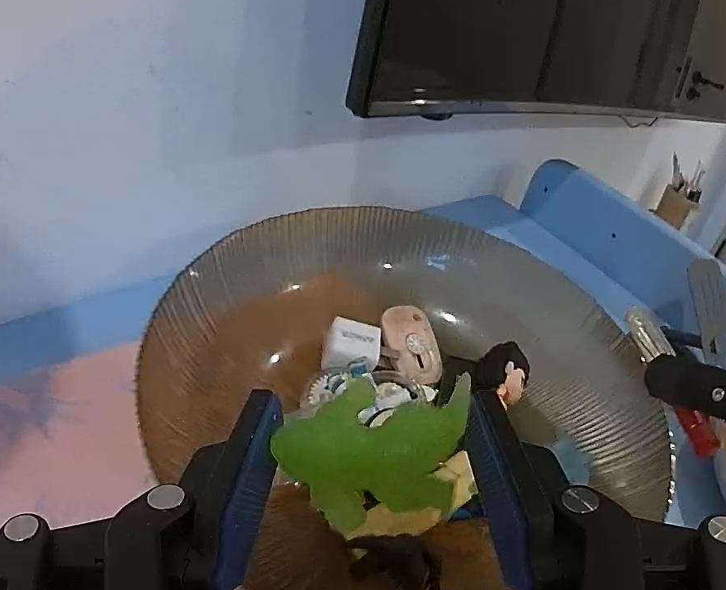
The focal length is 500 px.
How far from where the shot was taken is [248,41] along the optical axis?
0.28 meters

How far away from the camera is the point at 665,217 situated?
1036mm

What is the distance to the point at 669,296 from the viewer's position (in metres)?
0.45

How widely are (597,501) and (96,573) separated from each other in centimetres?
8.3

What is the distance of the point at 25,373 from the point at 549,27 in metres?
0.39

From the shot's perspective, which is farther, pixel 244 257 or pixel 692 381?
pixel 244 257

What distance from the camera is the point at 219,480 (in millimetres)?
83

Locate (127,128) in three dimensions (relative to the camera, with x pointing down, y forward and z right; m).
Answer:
(-0.100, 0.271, -0.144)

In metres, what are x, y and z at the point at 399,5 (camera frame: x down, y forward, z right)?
(-0.139, 0.213, 0.017)

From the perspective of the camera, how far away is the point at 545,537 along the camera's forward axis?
0.07 meters

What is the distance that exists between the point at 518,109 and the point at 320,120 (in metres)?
0.15

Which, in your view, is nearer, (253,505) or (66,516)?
(253,505)

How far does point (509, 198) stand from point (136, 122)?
1.566 ft

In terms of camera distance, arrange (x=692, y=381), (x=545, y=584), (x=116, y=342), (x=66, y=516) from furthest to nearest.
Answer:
1. (x=116, y=342)
2. (x=66, y=516)
3. (x=692, y=381)
4. (x=545, y=584)

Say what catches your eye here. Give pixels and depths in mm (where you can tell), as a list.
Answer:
- ribbed brown glass bowl (212,317)
- translucent green dinosaur (376,452)
- white charger cube (349,343): 288 mm
- pink tag (413,343): 317 mm
- dark-haired figurine (508,366): 285 mm

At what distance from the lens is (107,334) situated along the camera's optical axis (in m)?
0.30

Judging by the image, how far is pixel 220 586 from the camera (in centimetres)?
6.5

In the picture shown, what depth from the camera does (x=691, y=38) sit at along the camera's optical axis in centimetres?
44.1
